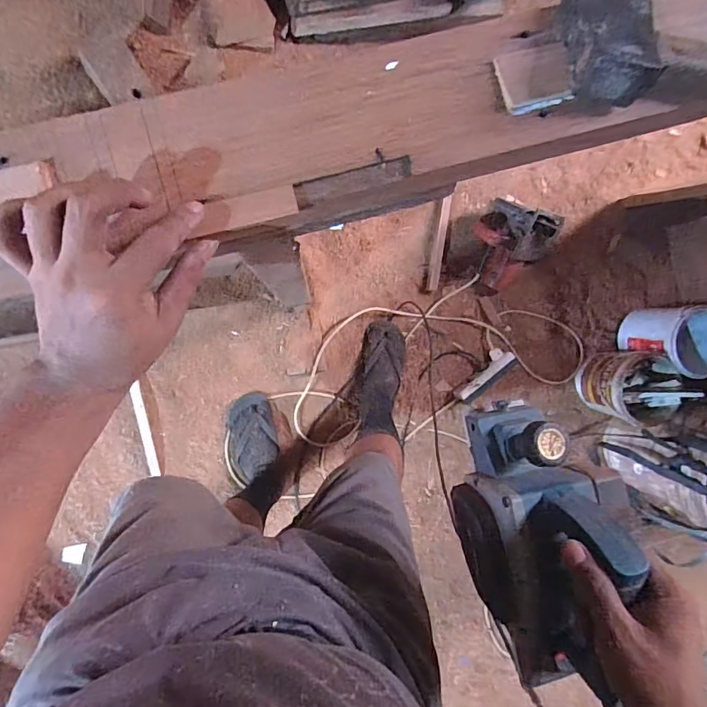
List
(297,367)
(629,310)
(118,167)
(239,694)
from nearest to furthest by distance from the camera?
(239,694) → (118,167) → (297,367) → (629,310)

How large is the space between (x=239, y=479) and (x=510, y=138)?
1.040 m

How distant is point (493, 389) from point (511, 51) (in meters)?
1.025

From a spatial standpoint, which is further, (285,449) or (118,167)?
(285,449)

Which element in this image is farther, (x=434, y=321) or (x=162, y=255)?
(x=434, y=321)

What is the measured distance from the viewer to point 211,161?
0.344 meters

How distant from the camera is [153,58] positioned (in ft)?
2.795

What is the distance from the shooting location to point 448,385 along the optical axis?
1287mm

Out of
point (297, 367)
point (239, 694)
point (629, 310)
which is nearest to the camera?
point (239, 694)

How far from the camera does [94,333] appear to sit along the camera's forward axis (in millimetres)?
296

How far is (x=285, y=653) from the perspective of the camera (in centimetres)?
30.4

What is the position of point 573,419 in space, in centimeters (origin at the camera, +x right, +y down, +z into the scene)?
(63.8, 19.1, 136.3)

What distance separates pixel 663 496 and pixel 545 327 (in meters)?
0.505

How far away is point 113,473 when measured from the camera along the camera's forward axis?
3.822ft

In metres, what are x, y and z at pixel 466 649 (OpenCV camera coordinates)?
(0.328, 0.861, 1.363)

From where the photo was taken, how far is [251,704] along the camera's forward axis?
26.5 centimetres

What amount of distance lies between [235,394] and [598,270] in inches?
40.04

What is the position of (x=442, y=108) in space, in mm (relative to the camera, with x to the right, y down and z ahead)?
(67, -184, 353)

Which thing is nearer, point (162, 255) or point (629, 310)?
point (162, 255)

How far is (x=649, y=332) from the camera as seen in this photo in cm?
123.3

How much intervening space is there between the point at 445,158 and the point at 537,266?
980mm

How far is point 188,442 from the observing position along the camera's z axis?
1.185 m

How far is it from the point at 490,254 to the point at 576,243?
9.22 inches
